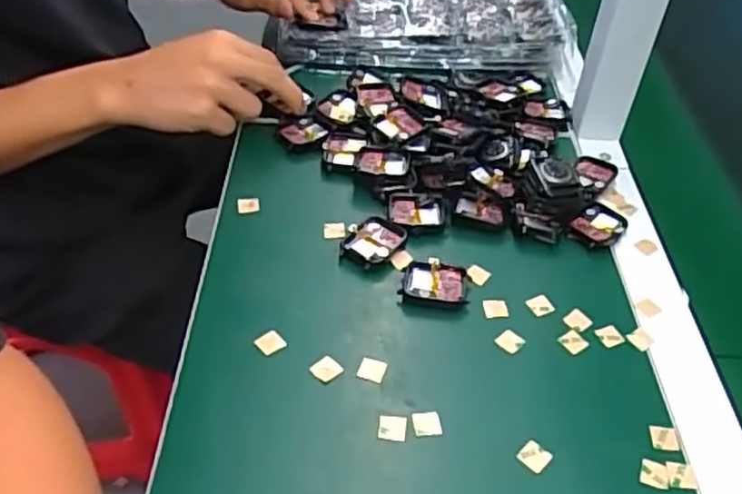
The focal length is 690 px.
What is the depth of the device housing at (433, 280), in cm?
48.0
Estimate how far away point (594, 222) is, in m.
0.533
